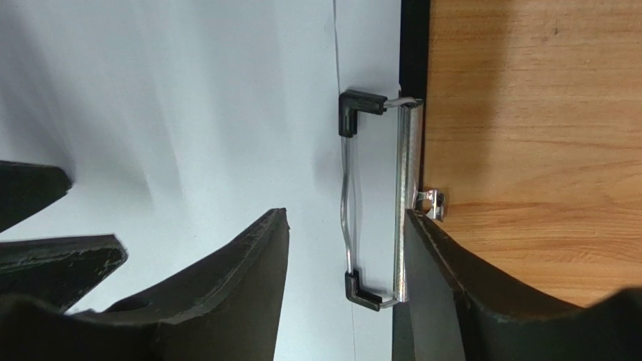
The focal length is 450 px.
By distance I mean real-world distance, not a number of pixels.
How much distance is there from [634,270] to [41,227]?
0.267 m

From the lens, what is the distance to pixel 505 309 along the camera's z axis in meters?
0.068

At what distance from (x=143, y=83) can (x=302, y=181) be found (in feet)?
0.231

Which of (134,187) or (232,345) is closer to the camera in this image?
(232,345)

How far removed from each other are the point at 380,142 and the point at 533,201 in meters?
0.059

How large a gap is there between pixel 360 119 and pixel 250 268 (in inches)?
3.06

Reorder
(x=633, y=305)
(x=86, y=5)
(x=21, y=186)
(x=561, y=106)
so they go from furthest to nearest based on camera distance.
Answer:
(x=21, y=186), (x=86, y=5), (x=561, y=106), (x=633, y=305)

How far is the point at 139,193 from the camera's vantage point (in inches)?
7.94

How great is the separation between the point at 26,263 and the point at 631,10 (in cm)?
19.5

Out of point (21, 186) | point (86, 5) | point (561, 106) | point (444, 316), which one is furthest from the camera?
point (21, 186)

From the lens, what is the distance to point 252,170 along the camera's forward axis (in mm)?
180

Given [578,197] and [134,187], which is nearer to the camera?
[578,197]

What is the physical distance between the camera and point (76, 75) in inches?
6.91

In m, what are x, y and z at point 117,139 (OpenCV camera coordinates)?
(-0.083, -0.017, 0.188)

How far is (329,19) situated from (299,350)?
168 mm

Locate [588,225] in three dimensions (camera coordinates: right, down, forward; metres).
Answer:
(0.098, 0.016, 0.158)

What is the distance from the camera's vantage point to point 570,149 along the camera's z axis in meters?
0.145

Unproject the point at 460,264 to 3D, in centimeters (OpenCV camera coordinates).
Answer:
(3.0, 1.8, 9.4)

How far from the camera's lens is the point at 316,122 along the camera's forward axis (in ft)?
0.531

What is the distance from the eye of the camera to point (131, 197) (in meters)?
0.204

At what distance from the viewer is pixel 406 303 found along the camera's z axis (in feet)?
0.652

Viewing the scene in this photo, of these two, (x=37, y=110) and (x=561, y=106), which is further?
(x=37, y=110)

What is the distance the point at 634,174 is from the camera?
0.144 meters
